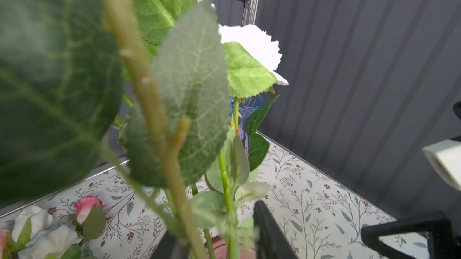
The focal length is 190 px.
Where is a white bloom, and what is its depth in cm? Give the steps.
Pixel: (49, 242)
Endpoints: (37, 233), (59, 258)
Apparent span = √((59 - 37)² + (258 - 233)²) = 33 px
Physical span ≈ 5.2 cm
Depth = focal length · physical span / apparent span = 190 · 5.2 / 33 = 29.9 cm
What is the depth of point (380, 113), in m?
0.503
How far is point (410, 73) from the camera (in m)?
0.442
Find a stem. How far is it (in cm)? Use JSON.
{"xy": [229, 200], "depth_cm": 14.7}
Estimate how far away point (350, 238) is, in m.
0.425
